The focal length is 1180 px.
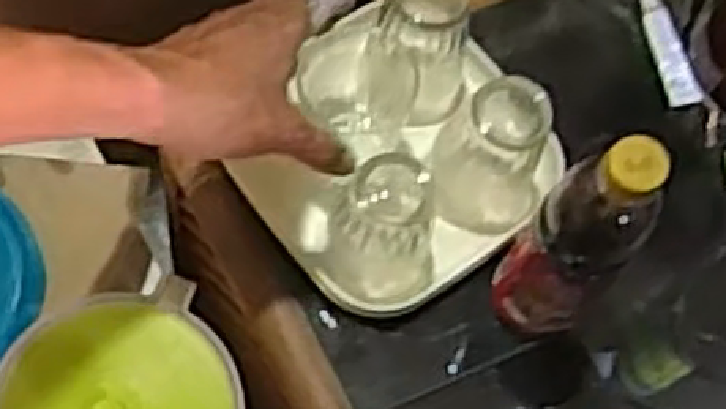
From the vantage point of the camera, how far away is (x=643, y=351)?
0.850m

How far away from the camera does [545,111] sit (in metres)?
0.671

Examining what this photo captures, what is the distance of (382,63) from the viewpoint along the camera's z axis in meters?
0.735

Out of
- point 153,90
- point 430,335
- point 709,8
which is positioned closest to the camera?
point 153,90

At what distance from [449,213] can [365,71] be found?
0.102 m

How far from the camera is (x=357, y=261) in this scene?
0.698 meters

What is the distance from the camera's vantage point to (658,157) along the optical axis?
1.822 ft

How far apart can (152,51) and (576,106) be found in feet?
1.172

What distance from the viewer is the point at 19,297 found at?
81.0cm

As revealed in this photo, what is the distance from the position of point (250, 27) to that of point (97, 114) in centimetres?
11.0

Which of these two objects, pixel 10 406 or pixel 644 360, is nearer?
pixel 10 406

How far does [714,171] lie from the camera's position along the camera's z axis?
0.774 m

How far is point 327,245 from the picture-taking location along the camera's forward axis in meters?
0.716

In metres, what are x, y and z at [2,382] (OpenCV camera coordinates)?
(-0.202, 0.100, 0.652)

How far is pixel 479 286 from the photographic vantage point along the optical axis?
717 millimetres

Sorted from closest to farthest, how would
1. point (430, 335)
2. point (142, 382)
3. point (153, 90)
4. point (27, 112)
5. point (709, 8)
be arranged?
1. point (27, 112)
2. point (153, 90)
3. point (142, 382)
4. point (430, 335)
5. point (709, 8)

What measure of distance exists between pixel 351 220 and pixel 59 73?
0.754ft

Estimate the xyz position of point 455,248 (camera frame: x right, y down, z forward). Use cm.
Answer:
(5.8, 2.8, 74.2)

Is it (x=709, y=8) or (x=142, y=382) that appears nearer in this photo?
(x=142, y=382)

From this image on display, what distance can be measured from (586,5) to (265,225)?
274 mm

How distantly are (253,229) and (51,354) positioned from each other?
0.149 meters

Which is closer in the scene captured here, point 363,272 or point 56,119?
point 56,119

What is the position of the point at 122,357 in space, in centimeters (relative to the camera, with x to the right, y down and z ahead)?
(-13.2, 8.4, 64.0)
